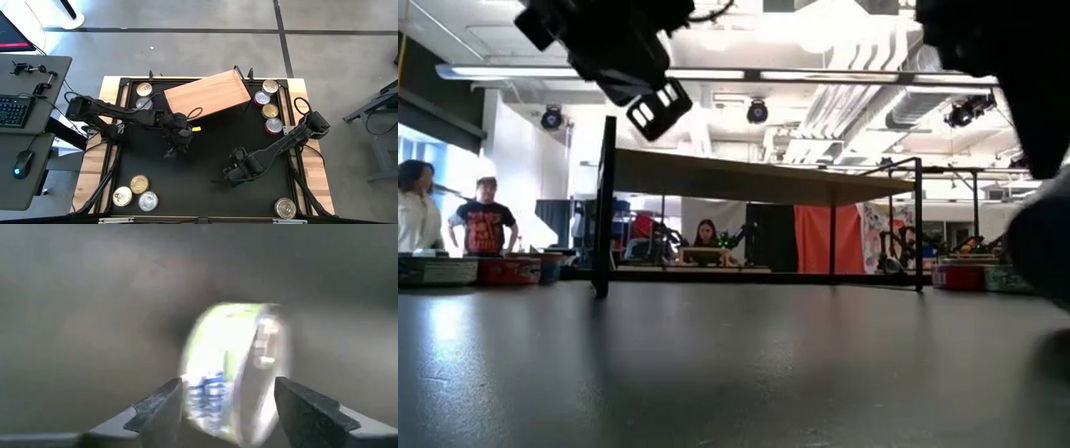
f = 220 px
- the blurred green-labelled can near (235, 378) offset left or right: right 0.002 m
